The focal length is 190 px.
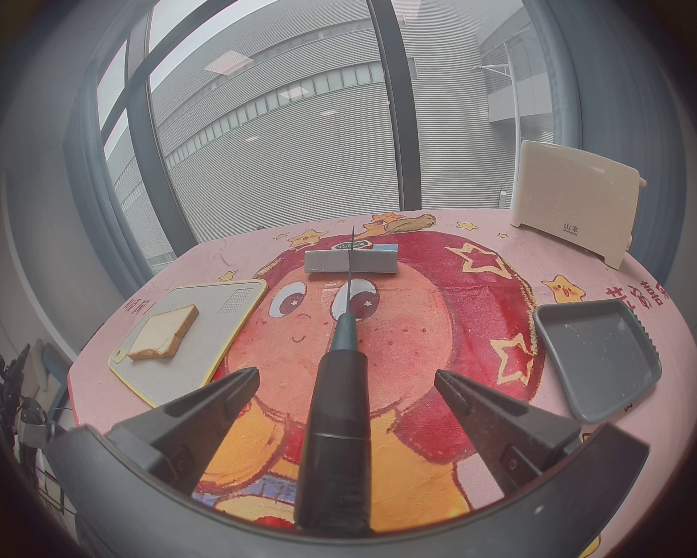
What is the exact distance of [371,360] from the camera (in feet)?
0.442

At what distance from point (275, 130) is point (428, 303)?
0.951 metres

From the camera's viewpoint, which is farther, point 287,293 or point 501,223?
point 501,223

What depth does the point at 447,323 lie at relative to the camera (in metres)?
0.148

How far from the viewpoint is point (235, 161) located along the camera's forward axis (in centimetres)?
79.0

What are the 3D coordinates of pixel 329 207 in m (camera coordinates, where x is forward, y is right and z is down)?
(0.870, -0.086, -0.343)

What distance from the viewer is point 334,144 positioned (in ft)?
2.274

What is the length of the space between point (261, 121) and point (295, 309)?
947 mm

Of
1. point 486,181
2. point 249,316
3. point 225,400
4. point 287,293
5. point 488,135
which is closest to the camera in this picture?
point 225,400

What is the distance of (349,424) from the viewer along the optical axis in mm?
63

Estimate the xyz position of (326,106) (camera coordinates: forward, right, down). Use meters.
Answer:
(0.599, -0.085, -0.704)

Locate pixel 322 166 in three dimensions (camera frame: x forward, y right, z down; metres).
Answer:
(0.760, -0.114, -0.499)

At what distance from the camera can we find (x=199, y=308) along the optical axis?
223mm

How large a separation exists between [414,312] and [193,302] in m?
0.308

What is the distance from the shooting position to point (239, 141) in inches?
28.48

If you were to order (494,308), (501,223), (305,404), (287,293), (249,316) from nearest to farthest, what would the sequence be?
(305,404) → (494,308) → (249,316) → (287,293) → (501,223)

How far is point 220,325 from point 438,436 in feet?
0.744

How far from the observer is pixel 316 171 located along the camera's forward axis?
778 millimetres

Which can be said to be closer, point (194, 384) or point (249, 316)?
point (194, 384)

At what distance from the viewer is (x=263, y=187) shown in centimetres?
86.1

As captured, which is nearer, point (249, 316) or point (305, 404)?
point (305, 404)

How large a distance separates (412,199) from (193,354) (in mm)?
722

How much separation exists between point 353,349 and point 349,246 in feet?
0.779
